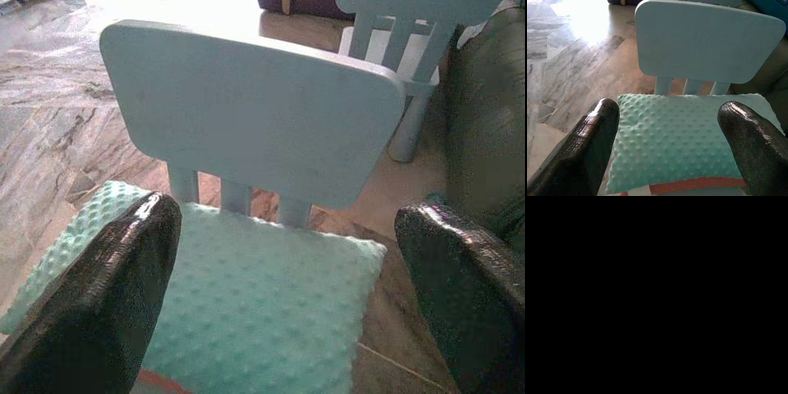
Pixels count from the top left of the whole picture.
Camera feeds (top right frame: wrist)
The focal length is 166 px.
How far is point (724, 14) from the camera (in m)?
0.389
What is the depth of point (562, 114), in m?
0.897
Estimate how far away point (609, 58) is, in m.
1.220
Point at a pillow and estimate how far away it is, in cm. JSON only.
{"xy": [678, 138], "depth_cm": 37.5}
